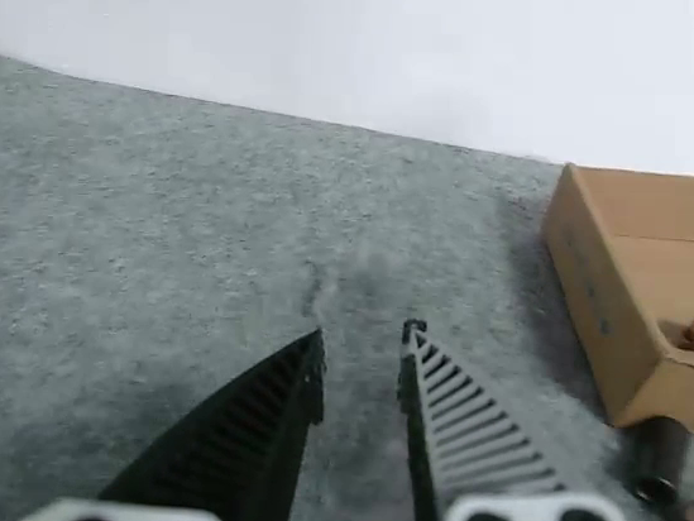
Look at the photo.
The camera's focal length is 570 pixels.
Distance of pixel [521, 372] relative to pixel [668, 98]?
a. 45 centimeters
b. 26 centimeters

b

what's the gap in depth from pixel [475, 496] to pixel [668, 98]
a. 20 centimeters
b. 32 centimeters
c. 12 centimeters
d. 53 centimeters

b

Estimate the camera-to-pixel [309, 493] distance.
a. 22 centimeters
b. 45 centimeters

a

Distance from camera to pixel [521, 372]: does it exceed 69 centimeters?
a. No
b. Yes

a

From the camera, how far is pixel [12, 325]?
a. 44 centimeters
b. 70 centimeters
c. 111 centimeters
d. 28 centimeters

d

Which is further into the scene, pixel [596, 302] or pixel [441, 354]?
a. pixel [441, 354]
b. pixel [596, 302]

b

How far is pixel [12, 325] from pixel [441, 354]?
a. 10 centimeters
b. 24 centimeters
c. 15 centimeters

b

